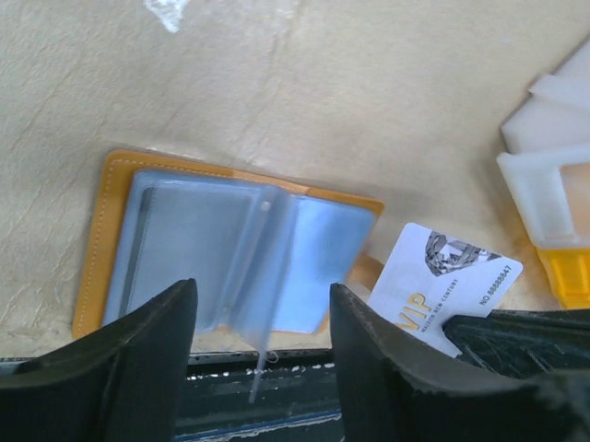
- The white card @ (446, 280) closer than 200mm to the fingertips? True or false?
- True.
